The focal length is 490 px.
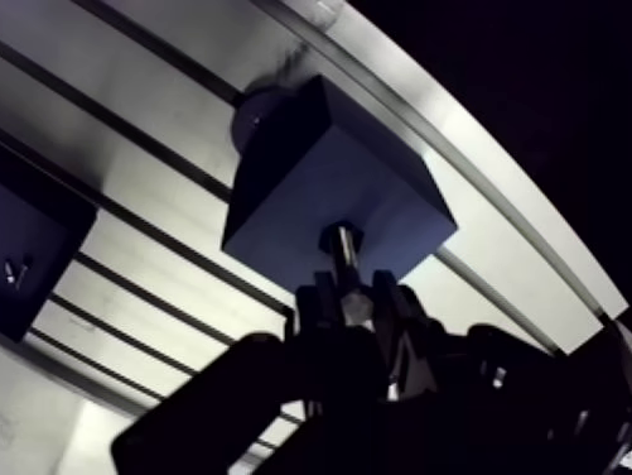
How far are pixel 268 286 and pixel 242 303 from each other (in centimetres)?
2.3

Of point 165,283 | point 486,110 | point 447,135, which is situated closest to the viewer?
point 447,135

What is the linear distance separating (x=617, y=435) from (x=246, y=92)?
0.710 feet

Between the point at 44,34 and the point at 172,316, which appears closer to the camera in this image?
the point at 44,34

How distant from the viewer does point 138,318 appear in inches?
12.82

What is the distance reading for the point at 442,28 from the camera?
3.600ft

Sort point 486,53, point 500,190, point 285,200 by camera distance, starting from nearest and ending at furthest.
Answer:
point 285,200 < point 500,190 < point 486,53

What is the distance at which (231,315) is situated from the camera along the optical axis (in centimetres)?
32.6

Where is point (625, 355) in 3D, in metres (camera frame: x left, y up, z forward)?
(-1.205, -0.444, 1.554)

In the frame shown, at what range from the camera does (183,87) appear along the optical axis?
23.3cm

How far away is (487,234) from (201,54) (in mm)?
200

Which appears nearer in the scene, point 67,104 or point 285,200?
point 285,200

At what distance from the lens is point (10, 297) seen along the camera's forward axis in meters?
0.298

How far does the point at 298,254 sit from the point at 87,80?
14.4cm

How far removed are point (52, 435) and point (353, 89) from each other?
16.79 inches

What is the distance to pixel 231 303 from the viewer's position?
1.047 ft

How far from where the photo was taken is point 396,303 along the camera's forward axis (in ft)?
0.504

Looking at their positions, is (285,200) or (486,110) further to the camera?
(486,110)

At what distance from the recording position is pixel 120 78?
227 mm

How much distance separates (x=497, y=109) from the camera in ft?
4.013

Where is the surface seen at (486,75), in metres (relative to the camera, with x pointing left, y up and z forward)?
(-0.454, 0.422, 1.168)

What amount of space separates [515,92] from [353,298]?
122.3 cm

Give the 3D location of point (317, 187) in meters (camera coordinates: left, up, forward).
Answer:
(-0.001, 0.020, 0.191)
